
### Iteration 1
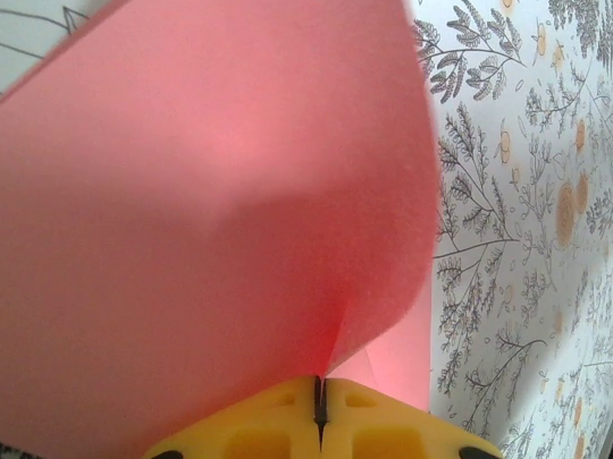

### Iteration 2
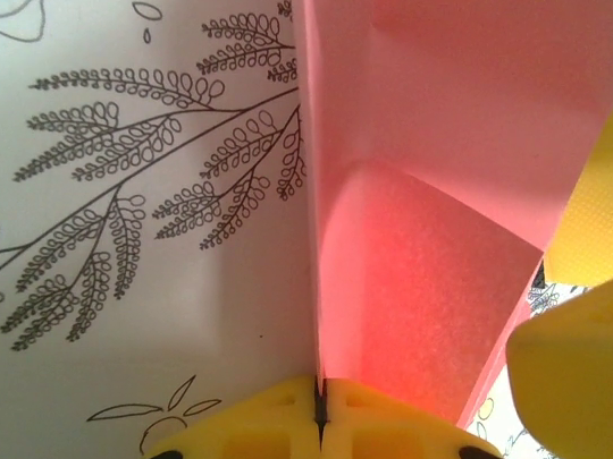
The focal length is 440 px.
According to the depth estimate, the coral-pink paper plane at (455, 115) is 0.099 meters from the camera.
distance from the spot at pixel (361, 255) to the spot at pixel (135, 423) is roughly 0.056 meters
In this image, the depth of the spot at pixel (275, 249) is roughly 0.088 meters.
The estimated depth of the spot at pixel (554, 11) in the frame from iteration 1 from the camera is 0.228 meters.
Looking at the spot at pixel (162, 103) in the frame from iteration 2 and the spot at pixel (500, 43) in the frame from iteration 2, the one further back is the spot at pixel (500, 43) in the frame from iteration 2.
